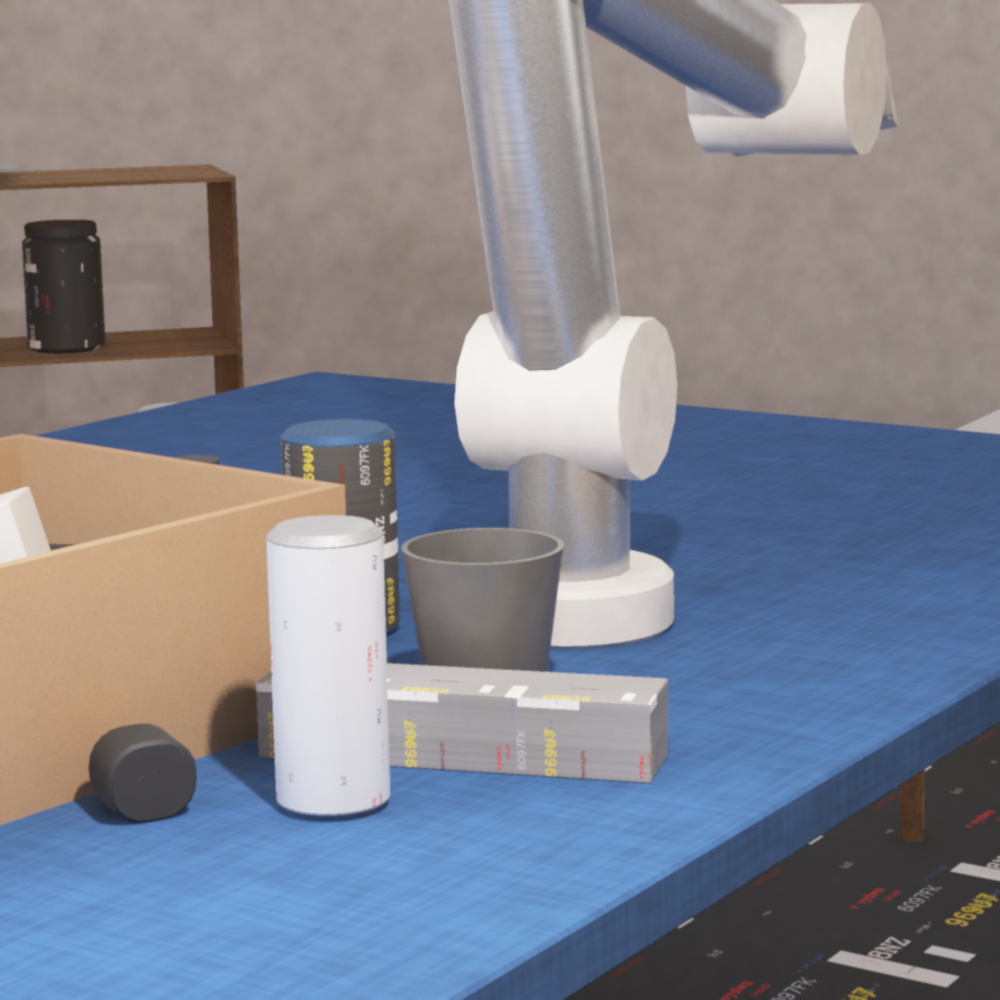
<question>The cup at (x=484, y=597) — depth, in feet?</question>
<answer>approximately 4.2ft</answer>
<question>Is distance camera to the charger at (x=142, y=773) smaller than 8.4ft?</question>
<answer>yes</answer>
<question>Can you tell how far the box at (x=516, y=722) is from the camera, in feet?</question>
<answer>approximately 4.0ft</answer>
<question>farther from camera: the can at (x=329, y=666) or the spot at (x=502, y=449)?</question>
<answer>the spot at (x=502, y=449)</answer>
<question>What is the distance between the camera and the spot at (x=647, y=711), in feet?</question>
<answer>approximately 3.9ft</answer>
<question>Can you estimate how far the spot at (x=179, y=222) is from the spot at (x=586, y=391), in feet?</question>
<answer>approximately 9.6ft</answer>
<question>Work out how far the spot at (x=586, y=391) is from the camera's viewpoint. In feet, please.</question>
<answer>approximately 4.7ft</answer>
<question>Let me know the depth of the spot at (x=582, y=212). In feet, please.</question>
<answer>approximately 4.6ft</answer>
